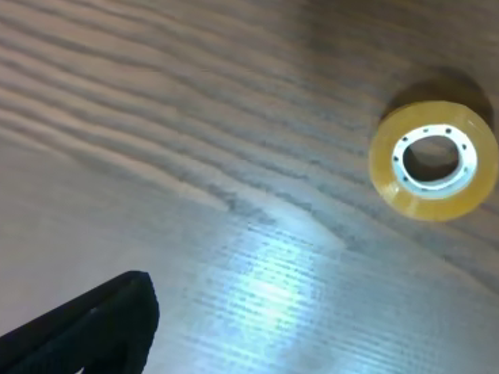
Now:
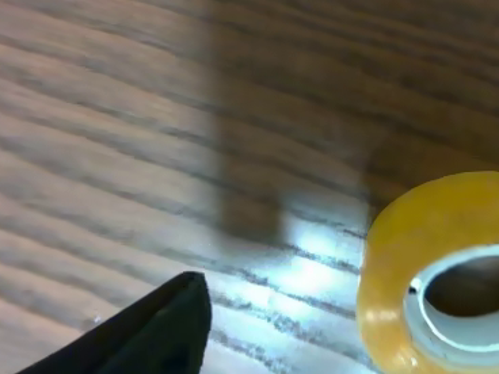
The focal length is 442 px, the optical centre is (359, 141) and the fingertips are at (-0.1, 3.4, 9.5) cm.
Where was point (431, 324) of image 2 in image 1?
[406, 172]
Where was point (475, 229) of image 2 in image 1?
[426, 116]
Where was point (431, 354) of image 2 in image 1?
[406, 187]
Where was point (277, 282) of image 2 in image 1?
[323, 162]
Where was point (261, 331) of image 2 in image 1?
[310, 192]
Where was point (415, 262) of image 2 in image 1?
[399, 133]
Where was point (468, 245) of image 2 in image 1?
[423, 124]
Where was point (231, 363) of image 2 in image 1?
[292, 213]
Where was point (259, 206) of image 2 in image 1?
[316, 117]
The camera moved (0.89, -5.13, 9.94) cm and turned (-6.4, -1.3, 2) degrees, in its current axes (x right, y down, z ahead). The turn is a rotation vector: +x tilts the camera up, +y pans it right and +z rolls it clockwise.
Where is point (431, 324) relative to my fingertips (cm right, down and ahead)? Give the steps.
Same point in image 1: (406, 172)
Lens distortion: small
Corrected for the turn = (406, 172) rotated by (6.4, 1.3, -2) degrees = (416, 121)
Parallax in y = 121 - 324 = -203 px
Pixels from centre = 121 - 141 = -20 px
Depth = (focal length · move down - pixels from centre · move ahead) / parallax = (442 · (-5.13) - (-20) · 9.94) / (-203) = (-2267.46 - (-198.8)) / (-203) = -2068.66 / (-203) = 10.2 cm
Right of the camera = (x - centre x) · depth / focal length = (431 - 359) · 10.2 / 442 = 1.7 cm
Down from the camera = (y - centre y) · depth / focal length = (324 - 141) · 10.2 / 442 = 4.2 cm
From the fingertips = (right, down, depth) - fingertips = (1.7, 4.2, 10.2) - (-0.1, 3.4, 9.5) = (1.8, 0.8, 0.7) cm
Would closing now pinch that exact spot? maybe
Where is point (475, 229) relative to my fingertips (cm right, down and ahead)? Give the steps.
Same point in image 1: (426, 116)
Lens distortion: small
Corrected for the turn = (426, 116) rotated by (6.4, 1.3, -2) degrees = (435, 63)
Parallax in y = 63 - 229 = -166 px
Pixels from centre = 63 - 141 = -78 px
Depth = (focal length · move down - pixels from centre · move ahead) / parallax = (442 · (-5.13) - (-78) · 9.94) / (-166) = (-2267.46 - (-775.32)) / (-166) = -1492.14 / (-166) = 9.0 cm
Right of the camera = (x - centre x) · depth / focal length = (475 - 359) · 9.0 / 442 = 2.4 cm
Down from the camera = (y - centre y) · depth / focal length = (229 - 141) · 9.0 / 442 = 1.8 cm
From the fingertips = (right, down, depth) - fingertips = (2.4, 1.8, 9.0) - (-0.1, 3.4, 9.5) = (2.5, -1.6, -0.5) cm
Would closing now pinch that exact spot? maybe
